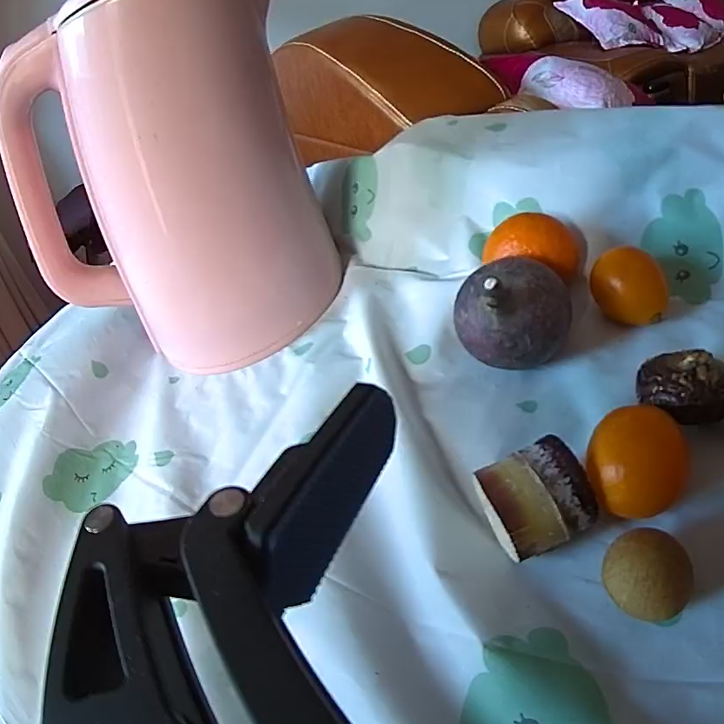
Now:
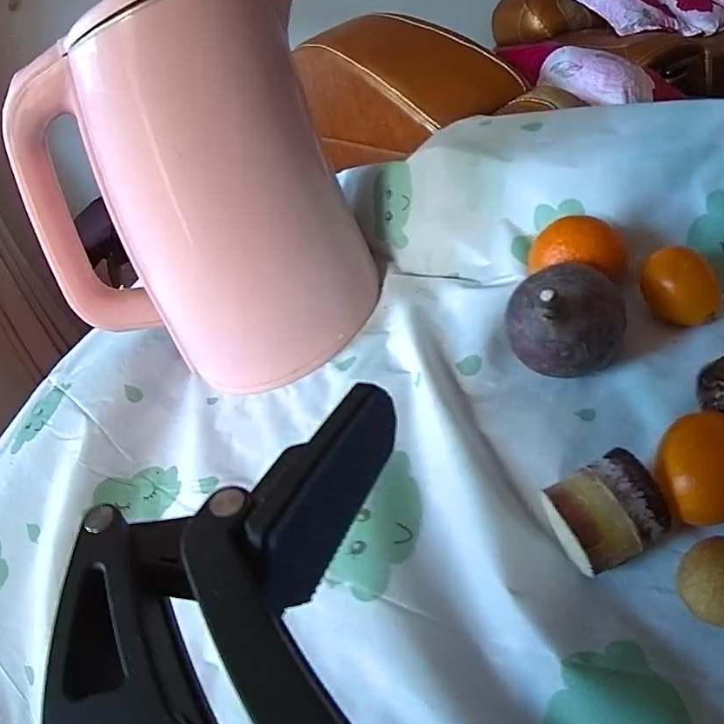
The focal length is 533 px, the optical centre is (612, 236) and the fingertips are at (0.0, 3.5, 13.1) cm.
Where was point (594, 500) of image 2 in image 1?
[521, 484]
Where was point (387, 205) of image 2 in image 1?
[353, 199]
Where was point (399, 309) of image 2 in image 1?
[357, 299]
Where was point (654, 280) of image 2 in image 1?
[603, 278]
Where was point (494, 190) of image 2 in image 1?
[456, 188]
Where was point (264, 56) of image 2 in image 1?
[243, 48]
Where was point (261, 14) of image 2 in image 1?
[241, 6]
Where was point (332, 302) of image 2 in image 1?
[295, 292]
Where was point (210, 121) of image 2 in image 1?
[187, 108]
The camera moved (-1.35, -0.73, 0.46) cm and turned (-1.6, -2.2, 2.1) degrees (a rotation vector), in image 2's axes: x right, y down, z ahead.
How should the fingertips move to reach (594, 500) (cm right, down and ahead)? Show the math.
Same point in image 1: (521, 484)
Lens distortion: too large to triangulate
Depth ≈ 14.3 cm
Right of the camera ≈ -0.5 cm
Down from the camera ≈ 7.8 cm
From the fingertips = (right, down, depth) − fingertips = (-0.5, 7.8, 14.3) − (0.0, 3.5, 13.1) = (-0.5, 4.3, 1.2) cm
Would the fingertips close on that exact spot? no
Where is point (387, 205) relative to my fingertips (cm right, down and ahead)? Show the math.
Same point in image 1: (353, 199)
Lens distortion: too large to triangulate
Depth ≈ 32.3 cm
Right of the camera ≈ -14.6 cm
Down from the camera ≈ -2.0 cm
From the fingertips = (right, down, depth) − fingertips = (-14.6, -2.0, 32.3) − (0.0, 3.5, 13.1) = (-14.6, -5.5, 19.2) cm
Would the fingertips close on that exact spot? no
